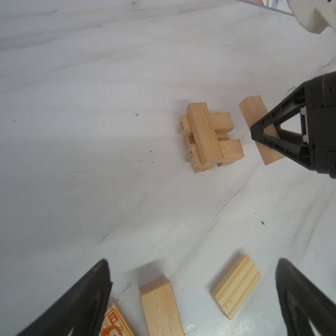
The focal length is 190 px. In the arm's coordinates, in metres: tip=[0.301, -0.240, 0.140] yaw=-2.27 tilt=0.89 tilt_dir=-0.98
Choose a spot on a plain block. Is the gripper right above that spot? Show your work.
Plain block: at (160, 305)
Where the gripper would land: (152, 255)
Error right in the image: about 0.006 m
Error up in the image: about -0.038 m
Image right, in the arm's axes = (cos(yaw), sin(yaw)) = (cos(-2.27), sin(-2.27)) = (-0.644, -0.765)
Image up, in the arm's axes = (-sin(yaw), cos(yaw)) = (0.765, -0.644)
Move = error right * image right + error up * image up = 0.006 * (-0.644, -0.765) + (-0.038) * (0.765, -0.644) = (-0.033, 0.020) m
Target = tip + move = (0.301, -0.240) + (-0.033, 0.020) = (0.268, -0.220) m
Length of the move = sqrt((-0.033)^2 + 0.020^2) = 0.039 m
Lined up (within 0.02 m)? 0.039 >= 0.02, so no
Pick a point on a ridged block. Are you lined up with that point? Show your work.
Ridged block: at (236, 286)
Where the gripper would land: (152, 255)
Error right in the image: about 0.095 m
Error up in the image: about -0.032 m
Image right, in the arm's axes = (cos(yaw), sin(yaw)) = (cos(-2.27), sin(-2.27)) = (-0.644, -0.765)
Image up, in the arm's axes = (-sin(yaw), cos(yaw)) = (0.765, -0.644)
Move = error right * image right + error up * image up = 0.095 * (-0.644, -0.765) + (-0.032) * (0.765, -0.644) = (-0.086, -0.052) m
Target = tip + move = (0.301, -0.240) + (-0.086, -0.052) = (0.215, -0.292) m
Length of the move = sqrt((-0.086)^2 + (-0.052)^2) = 0.100 m
Lined up (within 0.02 m)? 0.100 >= 0.02, so no
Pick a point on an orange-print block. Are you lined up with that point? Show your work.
Orange-print block: at (114, 322)
Where the gripper would land: (152, 255)
Error right in the image: about -0.032 m
Error up in the image: about -0.050 m
Image right, in the arm's axes = (cos(yaw), sin(yaw)) = (cos(-2.27), sin(-2.27)) = (-0.644, -0.765)
Image up, in the arm's axes = (-sin(yaw), cos(yaw)) = (0.765, -0.644)
Move = error right * image right + error up * image up = -0.032 * (-0.644, -0.765) + (-0.050) * (0.765, -0.644) = (-0.018, 0.057) m
Target = tip + move = (0.301, -0.240) + (-0.018, 0.057) = (0.283, -0.183) m
Length of the move = sqrt((-0.018)^2 + 0.057^2) = 0.060 m
Lined up (within 0.02 m)? 0.060 >= 0.02, so no
